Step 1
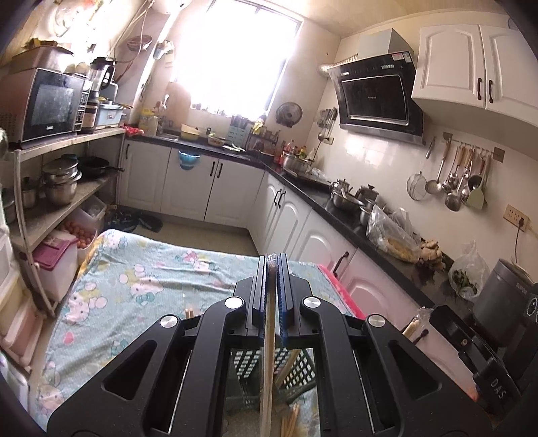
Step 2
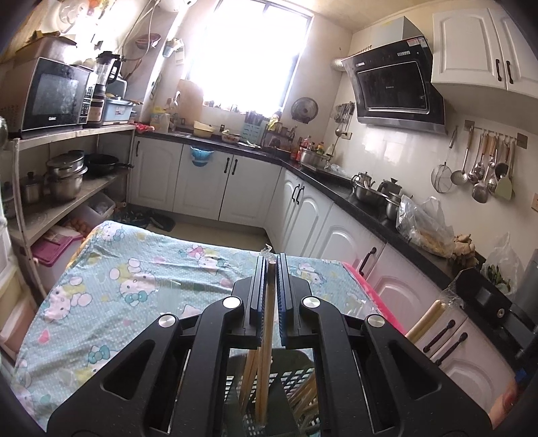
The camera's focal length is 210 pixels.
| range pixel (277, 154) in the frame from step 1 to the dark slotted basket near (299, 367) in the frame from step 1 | 2.085m |
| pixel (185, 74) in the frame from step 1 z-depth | 1.729m |
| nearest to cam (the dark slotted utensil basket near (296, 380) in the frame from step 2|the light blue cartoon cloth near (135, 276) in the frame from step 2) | The dark slotted utensil basket |
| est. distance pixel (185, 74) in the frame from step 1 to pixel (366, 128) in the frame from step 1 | 1.882m |
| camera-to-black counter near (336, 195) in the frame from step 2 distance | 0.914m |
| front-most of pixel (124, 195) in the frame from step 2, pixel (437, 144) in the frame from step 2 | Pixel (437, 144) in the frame from step 2 |
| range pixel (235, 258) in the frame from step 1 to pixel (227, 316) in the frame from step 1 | 0.598m |
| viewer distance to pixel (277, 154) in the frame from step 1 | 2.149m |
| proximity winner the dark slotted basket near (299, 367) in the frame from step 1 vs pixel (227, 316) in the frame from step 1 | Pixel (227, 316) in the frame from step 1 |
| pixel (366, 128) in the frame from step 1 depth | 1.379m |
